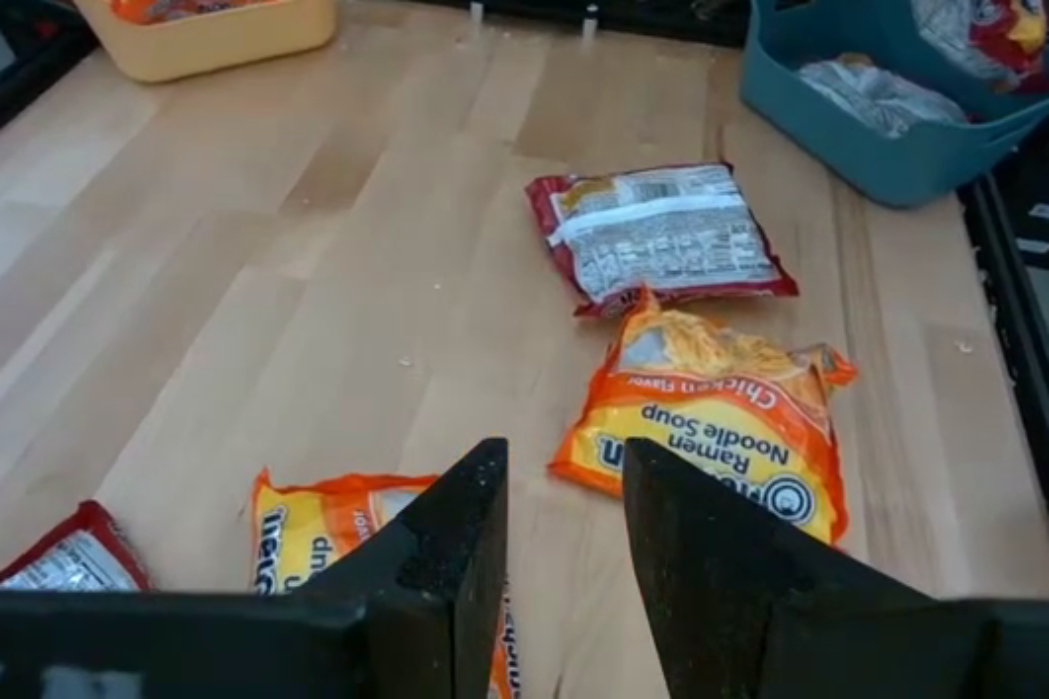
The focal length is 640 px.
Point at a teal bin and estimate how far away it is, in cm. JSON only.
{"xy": [907, 168], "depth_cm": 42.3}
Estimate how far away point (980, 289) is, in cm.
41.4
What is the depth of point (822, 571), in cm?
6.2
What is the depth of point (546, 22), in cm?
59.8
